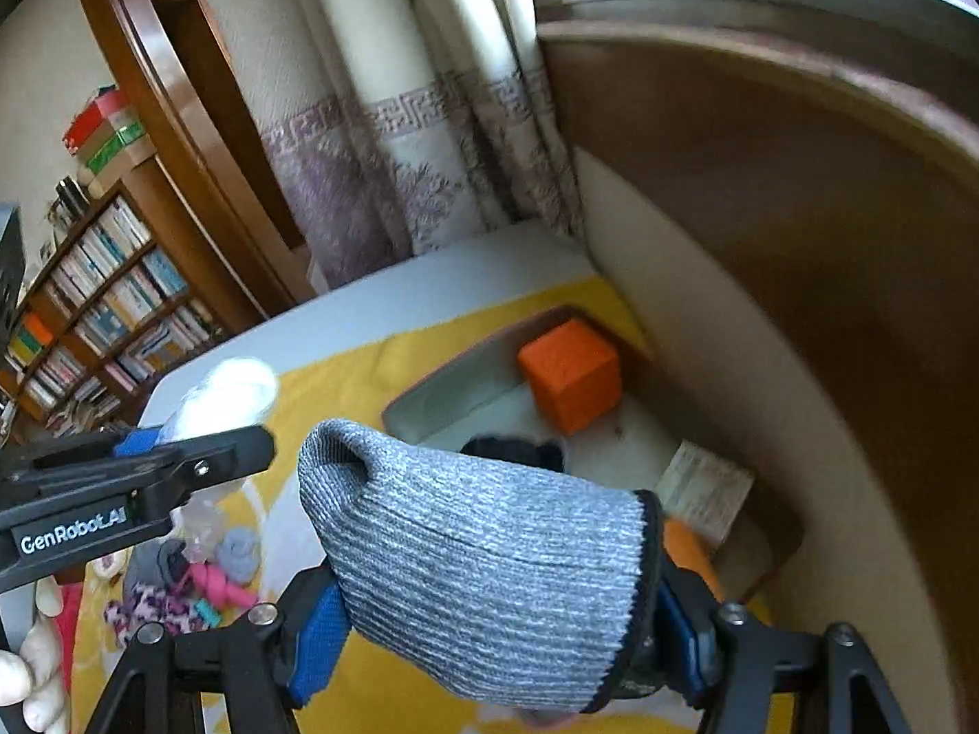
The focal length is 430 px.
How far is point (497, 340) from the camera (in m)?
0.320
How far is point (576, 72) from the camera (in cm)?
23.2
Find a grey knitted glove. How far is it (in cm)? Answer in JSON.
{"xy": [510, 580], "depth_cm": 8.1}
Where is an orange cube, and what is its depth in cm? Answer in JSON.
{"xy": [572, 369], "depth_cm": 28.2}
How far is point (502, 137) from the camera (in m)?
0.415
